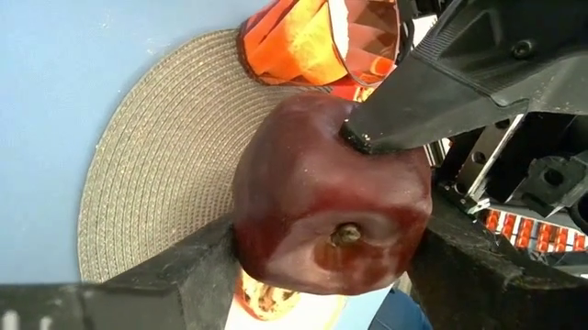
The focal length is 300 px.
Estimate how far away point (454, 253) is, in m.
0.07
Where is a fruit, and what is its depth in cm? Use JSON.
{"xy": [332, 202], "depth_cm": 7.2}
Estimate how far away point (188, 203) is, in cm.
24.2
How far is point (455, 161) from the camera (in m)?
0.16
